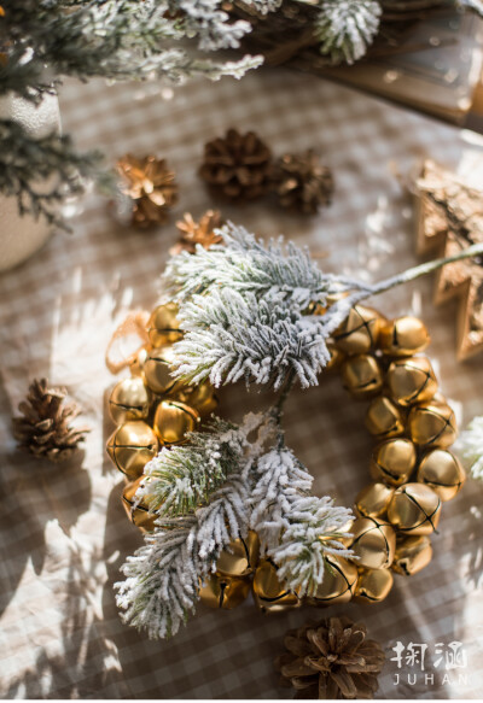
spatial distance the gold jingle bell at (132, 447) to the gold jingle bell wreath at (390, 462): 14.6 cm
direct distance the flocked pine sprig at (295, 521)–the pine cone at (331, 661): 9.3 cm
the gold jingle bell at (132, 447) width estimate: 3.1 cm
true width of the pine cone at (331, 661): 5.8 cm
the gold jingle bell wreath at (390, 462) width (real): 20.2 cm
